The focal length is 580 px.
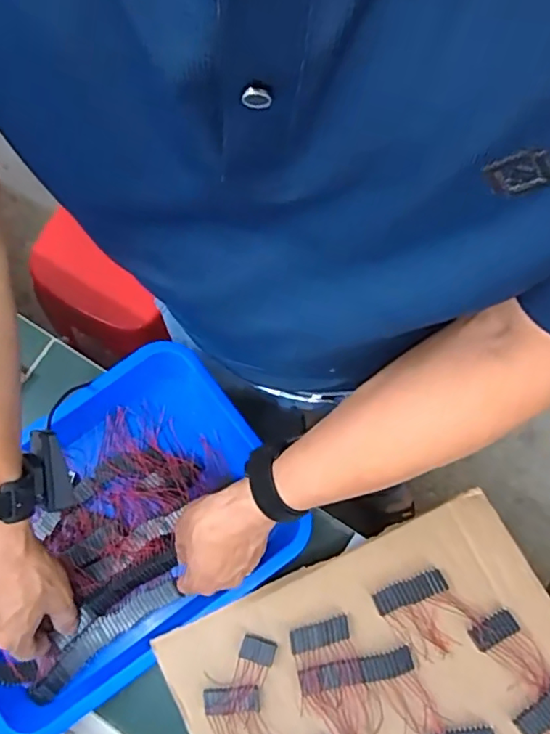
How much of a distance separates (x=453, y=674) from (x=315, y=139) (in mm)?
491

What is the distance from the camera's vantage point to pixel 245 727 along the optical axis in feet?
1.59

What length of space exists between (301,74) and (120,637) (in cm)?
53.0

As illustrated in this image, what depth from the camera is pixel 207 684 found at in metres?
0.50

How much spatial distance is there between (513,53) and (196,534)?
382mm

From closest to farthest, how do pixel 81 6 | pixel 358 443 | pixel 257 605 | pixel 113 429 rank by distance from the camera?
1. pixel 81 6
2. pixel 358 443
3. pixel 257 605
4. pixel 113 429

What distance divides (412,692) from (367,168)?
468 mm

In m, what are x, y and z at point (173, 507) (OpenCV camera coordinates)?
(-0.108, 0.149, 0.586)

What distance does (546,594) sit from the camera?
0.55m

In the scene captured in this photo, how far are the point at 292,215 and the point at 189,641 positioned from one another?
0.41 m

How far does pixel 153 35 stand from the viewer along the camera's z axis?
19.8 cm

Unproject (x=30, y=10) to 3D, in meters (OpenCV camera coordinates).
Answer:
(-0.085, -0.120, 0.207)

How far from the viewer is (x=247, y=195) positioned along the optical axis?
10.47 inches

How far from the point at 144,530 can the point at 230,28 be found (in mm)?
476

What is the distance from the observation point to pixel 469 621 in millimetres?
530

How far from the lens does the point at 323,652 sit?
51.6 cm

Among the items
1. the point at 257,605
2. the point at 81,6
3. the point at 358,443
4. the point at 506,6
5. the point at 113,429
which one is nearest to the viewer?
the point at 506,6

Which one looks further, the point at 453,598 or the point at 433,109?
the point at 453,598

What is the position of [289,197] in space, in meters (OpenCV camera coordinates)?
(0.005, -0.073, 0.267)

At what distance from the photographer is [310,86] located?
0.20m

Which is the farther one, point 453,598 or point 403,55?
point 453,598

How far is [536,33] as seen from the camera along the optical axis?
182mm

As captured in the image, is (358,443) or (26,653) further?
(26,653)
